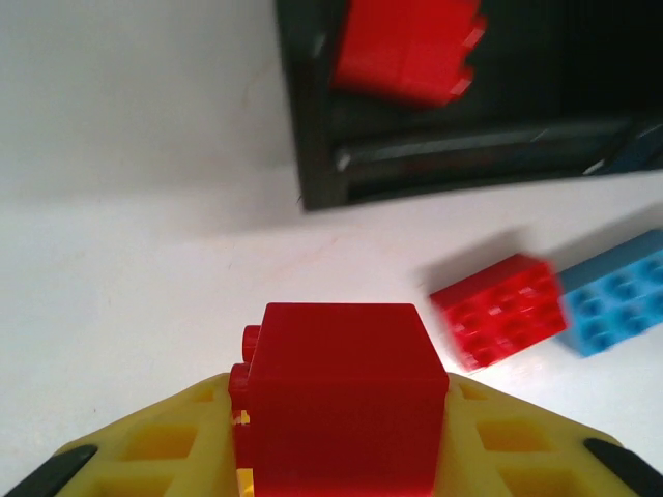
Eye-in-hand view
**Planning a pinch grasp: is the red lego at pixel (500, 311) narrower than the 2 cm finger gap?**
No

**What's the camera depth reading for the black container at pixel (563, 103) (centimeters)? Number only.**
16.5

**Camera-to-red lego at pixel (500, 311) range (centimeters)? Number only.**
16.3

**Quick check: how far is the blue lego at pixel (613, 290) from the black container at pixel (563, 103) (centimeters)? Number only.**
8.0

